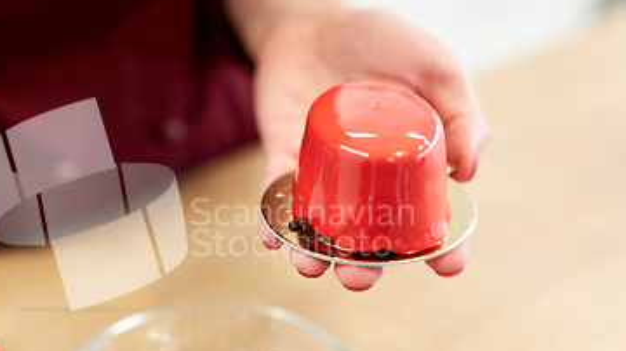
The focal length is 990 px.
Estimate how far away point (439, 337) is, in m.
0.49
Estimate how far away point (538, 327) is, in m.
0.49
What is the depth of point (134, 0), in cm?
54.9
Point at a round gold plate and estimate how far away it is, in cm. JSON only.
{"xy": [329, 254], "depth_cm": 39.6}
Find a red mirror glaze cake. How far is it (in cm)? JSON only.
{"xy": [372, 171], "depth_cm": 38.0}
